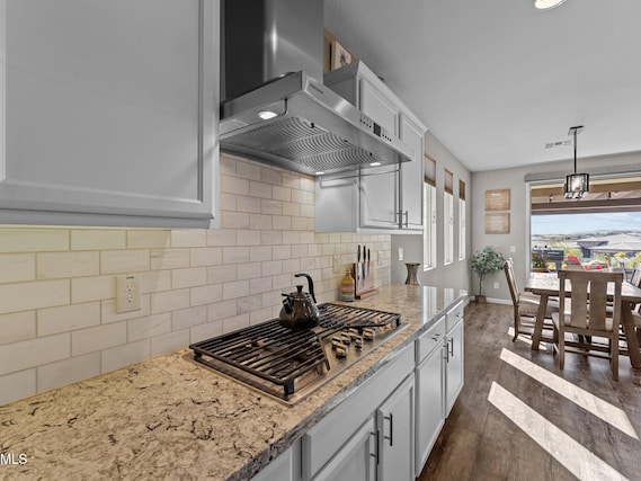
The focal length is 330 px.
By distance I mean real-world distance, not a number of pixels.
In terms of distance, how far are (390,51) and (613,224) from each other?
5.91m

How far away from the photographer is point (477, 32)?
2.10m

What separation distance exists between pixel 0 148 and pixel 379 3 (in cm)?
191

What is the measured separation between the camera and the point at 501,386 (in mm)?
2905

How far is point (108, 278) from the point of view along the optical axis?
3.32ft

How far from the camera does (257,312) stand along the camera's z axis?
5.08 feet

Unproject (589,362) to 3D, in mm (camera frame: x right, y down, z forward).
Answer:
(2763, 1254, 3481)

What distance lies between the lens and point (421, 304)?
2010 mm

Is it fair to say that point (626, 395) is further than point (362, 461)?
Yes

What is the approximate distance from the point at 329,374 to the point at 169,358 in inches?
22.8

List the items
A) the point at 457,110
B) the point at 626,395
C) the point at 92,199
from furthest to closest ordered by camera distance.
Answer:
the point at 457,110 → the point at 626,395 → the point at 92,199

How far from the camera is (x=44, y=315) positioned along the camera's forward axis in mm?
872

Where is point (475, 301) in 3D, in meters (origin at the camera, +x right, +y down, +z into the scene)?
(2.99, 1.18, 6.43)

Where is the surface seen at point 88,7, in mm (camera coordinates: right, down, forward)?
(-497, -499, 676)

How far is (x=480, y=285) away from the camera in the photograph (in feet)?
21.2

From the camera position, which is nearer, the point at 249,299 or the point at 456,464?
the point at 249,299

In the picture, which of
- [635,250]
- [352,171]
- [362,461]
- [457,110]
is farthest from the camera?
[635,250]

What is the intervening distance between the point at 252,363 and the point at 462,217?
18.9ft

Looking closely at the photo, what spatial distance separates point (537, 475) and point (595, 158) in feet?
17.8

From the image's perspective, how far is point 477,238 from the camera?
21.4 ft

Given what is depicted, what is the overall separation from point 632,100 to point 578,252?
369cm

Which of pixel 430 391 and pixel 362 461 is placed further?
pixel 430 391

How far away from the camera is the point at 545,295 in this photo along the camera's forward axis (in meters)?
3.75
